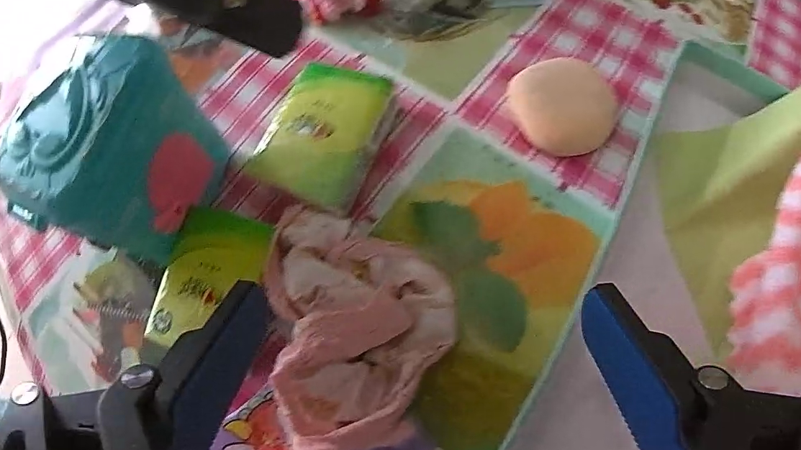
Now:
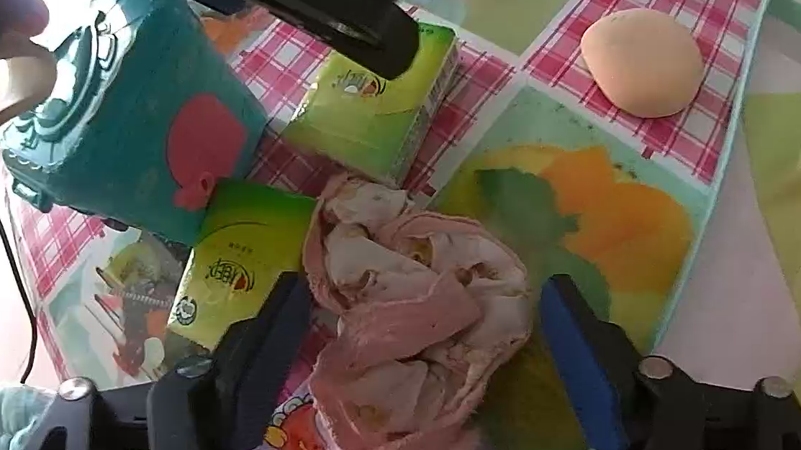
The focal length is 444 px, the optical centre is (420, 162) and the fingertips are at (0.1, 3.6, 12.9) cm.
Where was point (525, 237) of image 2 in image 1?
[452, 259]
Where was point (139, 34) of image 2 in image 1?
[127, 80]
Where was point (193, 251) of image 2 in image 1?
[168, 269]
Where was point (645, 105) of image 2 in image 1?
[562, 145]
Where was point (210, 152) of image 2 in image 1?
[183, 183]
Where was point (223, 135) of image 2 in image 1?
[194, 168]
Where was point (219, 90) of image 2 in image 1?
[191, 128]
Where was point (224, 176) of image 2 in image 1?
[193, 204]
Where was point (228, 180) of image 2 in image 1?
[197, 207]
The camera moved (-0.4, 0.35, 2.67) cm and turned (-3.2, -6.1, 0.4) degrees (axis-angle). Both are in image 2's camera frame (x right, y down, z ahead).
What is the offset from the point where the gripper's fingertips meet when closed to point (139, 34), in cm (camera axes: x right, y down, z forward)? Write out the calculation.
In image 1: (127, 80)
Lens distortion: too large to triangulate
Depth by eye ≈ 11.0 cm
Right of the camera ≈ -8.5 cm
Down from the camera ≈ -3.9 cm
From the fingertips = (right, down, depth) − fingertips = (-8.5, -3.9, 11.0) − (0.1, 3.6, 12.9) = (-8.6, -7.5, -1.9) cm
If I closed now, would that point be between the fingertips? no
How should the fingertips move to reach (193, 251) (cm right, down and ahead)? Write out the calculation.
In image 1: (168, 269)
Lens distortion: too large to triangulate
Depth by eye ≈ 14.6 cm
Right of the camera ≈ -8.4 cm
Down from the camera ≈ 3.3 cm
From the fingertips = (right, down, depth) − fingertips = (-8.4, 3.3, 14.6) − (0.1, 3.6, 12.9) = (-8.5, -0.3, 1.7) cm
If I closed now, would that point be between the fingertips? no
